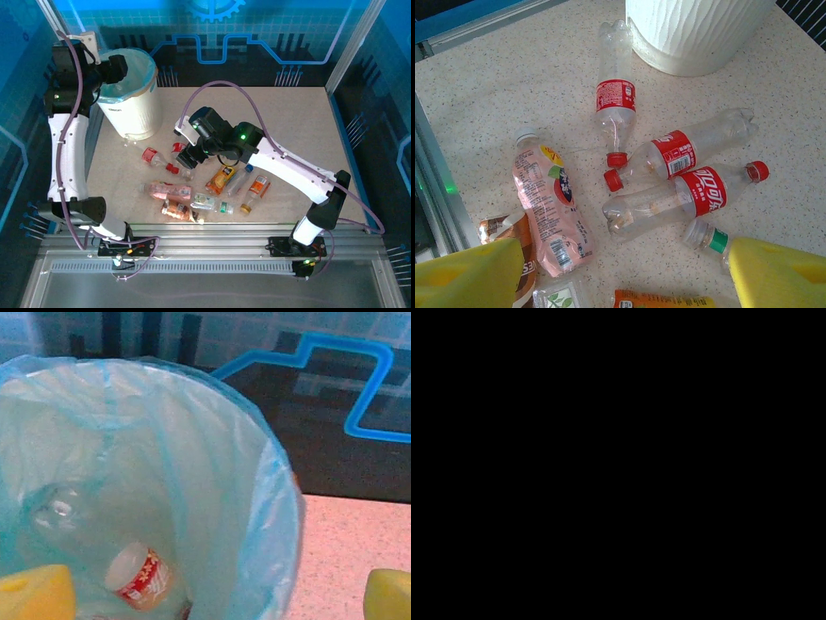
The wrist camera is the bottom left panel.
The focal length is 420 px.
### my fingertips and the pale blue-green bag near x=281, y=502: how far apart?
approximately 8.1 inches

